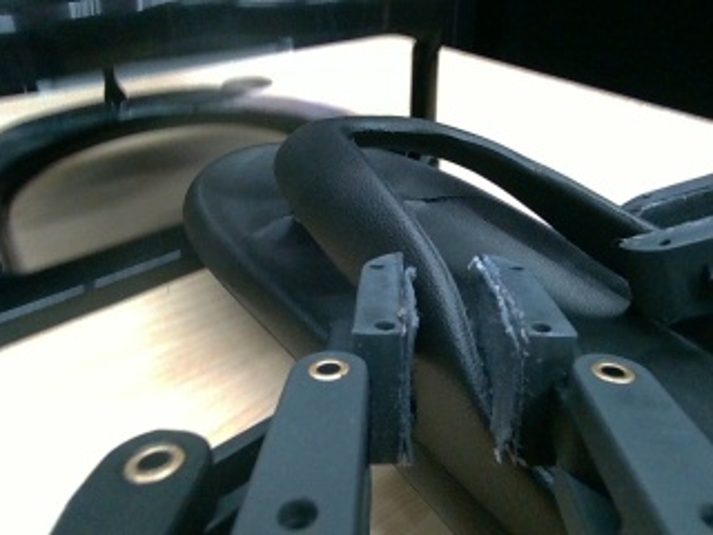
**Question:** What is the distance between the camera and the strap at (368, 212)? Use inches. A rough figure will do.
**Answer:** I'd say 5 inches.

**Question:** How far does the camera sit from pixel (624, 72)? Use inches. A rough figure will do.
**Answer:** I'd say 43 inches.

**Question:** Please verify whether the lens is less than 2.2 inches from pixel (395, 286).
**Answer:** no

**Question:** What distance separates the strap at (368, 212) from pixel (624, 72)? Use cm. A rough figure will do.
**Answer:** I get 123 centimeters.

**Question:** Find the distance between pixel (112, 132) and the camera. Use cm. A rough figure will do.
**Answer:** Around 37 centimeters.

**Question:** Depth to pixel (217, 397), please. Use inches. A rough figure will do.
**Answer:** 7 inches or so.

